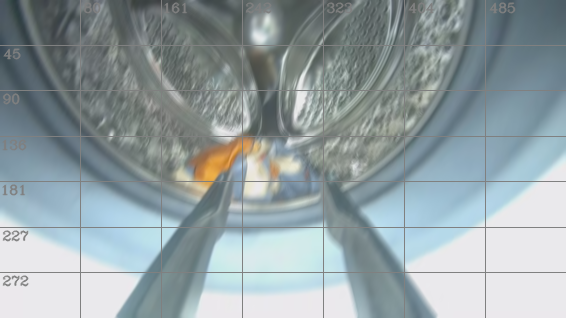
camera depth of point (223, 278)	7.8 inches.
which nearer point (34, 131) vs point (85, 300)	Point (34, 131).
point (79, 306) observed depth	7.3 inches.
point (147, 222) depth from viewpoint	7.9 inches.
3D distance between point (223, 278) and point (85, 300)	4.8 inches.
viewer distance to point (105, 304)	7.4 inches.
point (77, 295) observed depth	7.1 inches.
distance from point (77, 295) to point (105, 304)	1.0 inches.
